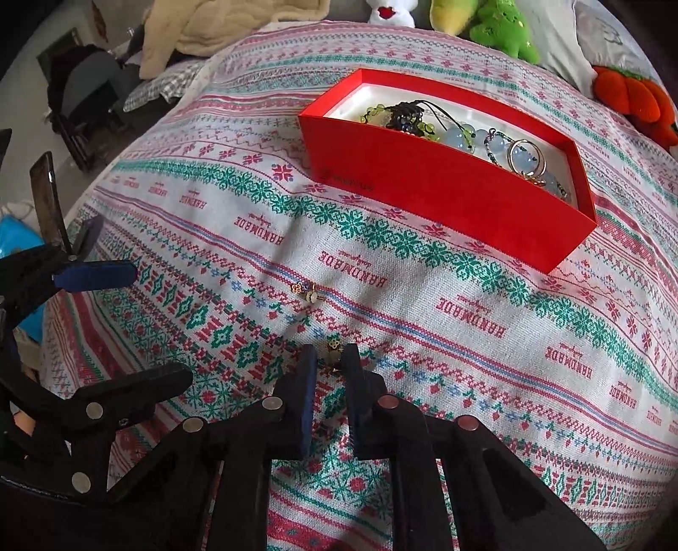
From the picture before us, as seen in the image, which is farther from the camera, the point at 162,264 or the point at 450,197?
the point at 162,264

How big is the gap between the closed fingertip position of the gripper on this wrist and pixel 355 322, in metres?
0.02

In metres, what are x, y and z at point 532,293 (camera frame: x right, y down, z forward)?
(0.113, 0.004, 0.115)

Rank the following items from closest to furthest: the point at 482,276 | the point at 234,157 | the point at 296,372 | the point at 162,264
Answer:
1. the point at 296,372
2. the point at 482,276
3. the point at 162,264
4. the point at 234,157

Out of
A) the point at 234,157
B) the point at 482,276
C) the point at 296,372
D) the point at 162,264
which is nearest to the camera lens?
the point at 296,372

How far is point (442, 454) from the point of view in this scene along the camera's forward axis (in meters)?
0.06

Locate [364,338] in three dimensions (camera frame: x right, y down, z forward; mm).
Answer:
(16, 25, 125)

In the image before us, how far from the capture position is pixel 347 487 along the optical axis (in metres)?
0.09

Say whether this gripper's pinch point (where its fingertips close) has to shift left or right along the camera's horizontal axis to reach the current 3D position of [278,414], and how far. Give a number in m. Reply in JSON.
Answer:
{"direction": "left", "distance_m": 0.017}

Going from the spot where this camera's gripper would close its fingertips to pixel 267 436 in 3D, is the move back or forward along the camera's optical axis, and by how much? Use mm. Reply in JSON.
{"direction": "back", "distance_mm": 66}

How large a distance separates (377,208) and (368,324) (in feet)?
0.24

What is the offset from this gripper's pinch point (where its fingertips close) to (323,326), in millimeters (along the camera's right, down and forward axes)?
(-6, -16, 1)

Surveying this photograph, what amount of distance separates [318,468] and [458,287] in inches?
4.37

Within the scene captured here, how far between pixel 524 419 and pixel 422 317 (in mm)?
80

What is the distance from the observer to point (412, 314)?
0.415 feet

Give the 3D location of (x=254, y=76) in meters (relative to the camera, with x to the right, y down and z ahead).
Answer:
(-0.120, -0.326, 0.294)

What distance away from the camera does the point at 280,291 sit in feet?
0.46

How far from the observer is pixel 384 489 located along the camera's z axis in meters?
0.09

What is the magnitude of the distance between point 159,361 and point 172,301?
0.04 meters

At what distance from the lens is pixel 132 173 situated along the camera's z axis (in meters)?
0.23

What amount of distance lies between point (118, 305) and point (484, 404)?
238 mm

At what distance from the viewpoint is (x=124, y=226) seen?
7.49 inches

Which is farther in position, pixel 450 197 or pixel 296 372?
pixel 450 197

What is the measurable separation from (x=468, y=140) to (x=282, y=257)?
0.14 meters

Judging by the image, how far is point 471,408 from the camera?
4.01 inches

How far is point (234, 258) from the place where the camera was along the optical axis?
0.499 ft

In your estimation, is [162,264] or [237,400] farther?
[162,264]
